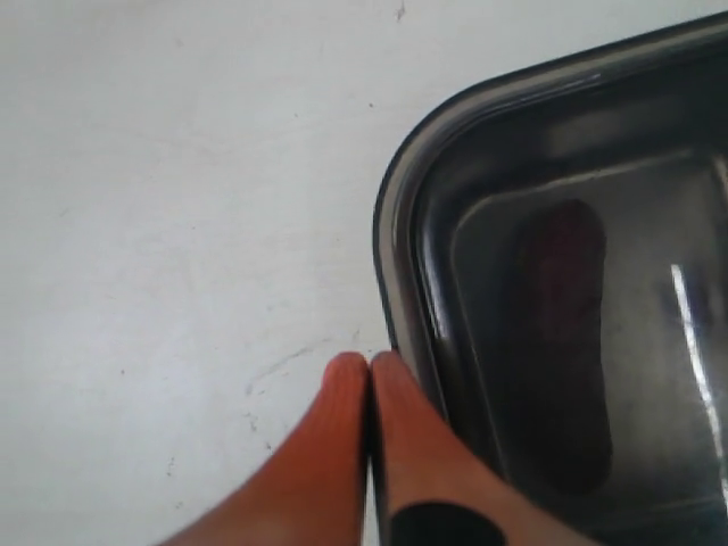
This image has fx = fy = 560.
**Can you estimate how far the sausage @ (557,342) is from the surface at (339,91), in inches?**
Just about 5.1 inches.

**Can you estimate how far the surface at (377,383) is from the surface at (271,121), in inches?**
Just about 6.2 inches.

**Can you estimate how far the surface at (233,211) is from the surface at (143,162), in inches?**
Just about 1.8 inches.

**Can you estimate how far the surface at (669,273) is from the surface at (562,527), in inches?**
Just about 6.5 inches.

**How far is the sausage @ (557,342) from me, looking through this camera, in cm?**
I'd estimate 20.1 centimeters.

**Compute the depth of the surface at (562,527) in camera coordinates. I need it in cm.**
It's about 6.2 centimeters away.

